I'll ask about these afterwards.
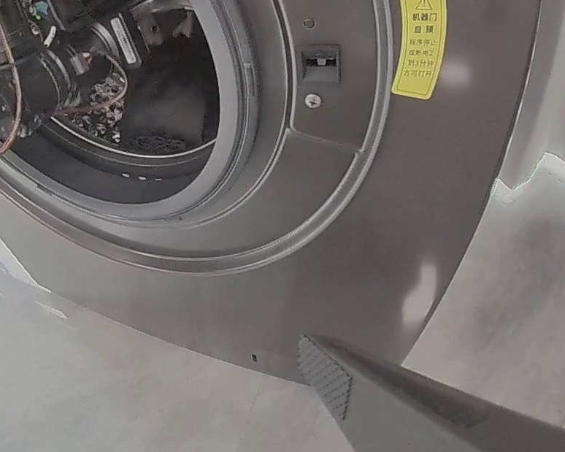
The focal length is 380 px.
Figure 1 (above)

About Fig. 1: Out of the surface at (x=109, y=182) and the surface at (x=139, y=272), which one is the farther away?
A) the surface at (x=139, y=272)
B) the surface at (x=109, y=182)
A)
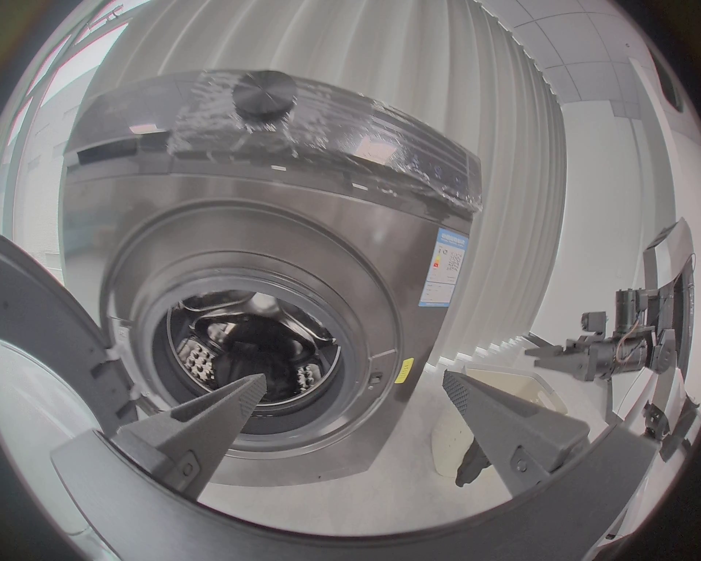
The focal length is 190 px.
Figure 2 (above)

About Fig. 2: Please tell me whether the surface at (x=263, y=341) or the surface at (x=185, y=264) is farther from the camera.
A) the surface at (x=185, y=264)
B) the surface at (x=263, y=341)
B)
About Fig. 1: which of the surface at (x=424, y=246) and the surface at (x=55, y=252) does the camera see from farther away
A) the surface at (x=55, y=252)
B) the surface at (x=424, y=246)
A)
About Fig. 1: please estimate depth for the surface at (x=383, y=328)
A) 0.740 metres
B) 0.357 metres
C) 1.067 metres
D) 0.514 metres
B)
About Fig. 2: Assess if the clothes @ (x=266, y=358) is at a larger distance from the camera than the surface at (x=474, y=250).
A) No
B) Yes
A)
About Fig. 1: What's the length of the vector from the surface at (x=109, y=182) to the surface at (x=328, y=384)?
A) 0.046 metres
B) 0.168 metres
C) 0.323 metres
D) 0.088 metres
C)
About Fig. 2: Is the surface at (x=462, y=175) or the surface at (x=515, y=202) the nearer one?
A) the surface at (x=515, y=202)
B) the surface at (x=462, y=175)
B)
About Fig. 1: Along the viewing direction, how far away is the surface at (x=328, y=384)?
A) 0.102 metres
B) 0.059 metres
A)
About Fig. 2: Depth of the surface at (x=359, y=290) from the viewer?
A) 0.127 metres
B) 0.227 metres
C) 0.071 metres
B)
